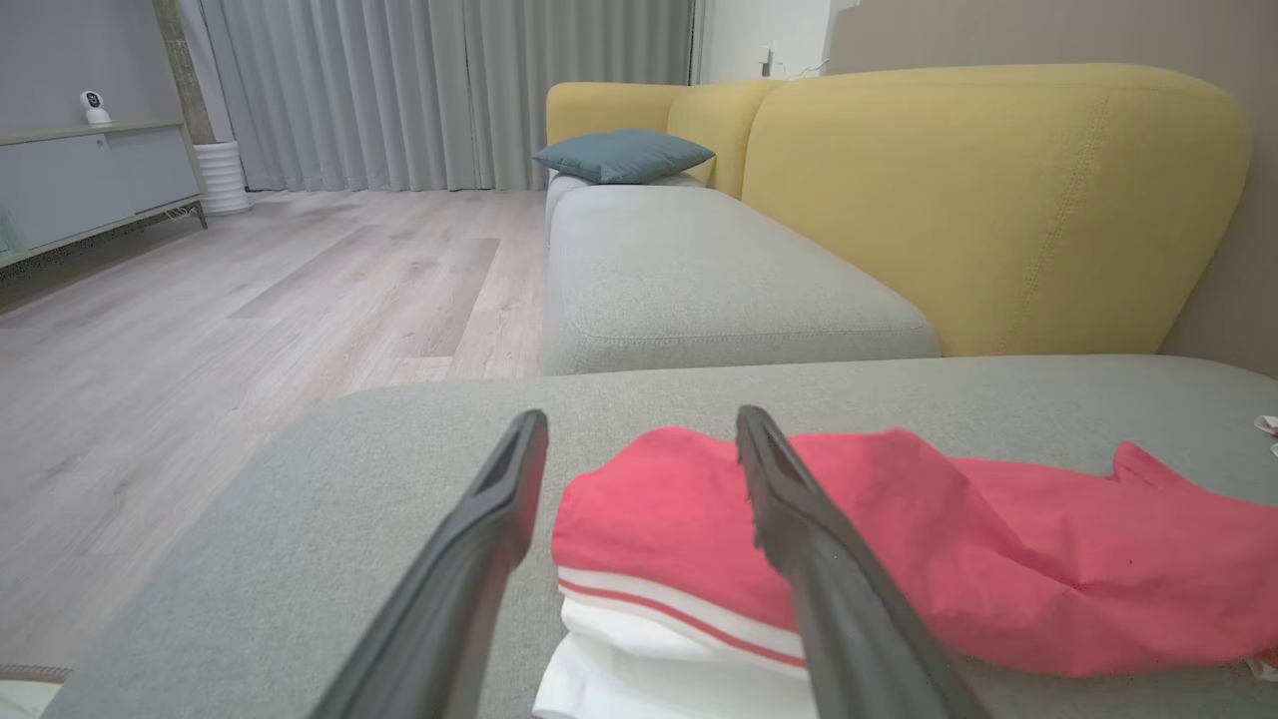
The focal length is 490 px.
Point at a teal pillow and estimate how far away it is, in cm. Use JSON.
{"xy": [623, 156], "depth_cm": 159.4}
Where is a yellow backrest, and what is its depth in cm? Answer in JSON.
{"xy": [1022, 188], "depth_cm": 60.7}
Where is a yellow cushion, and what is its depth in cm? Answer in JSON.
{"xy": [712, 111], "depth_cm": 182.1}
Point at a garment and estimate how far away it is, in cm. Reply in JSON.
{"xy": [1075, 575], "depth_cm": 21.5}
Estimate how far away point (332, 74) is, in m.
3.00
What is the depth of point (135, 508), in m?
0.77
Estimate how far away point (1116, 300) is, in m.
0.62
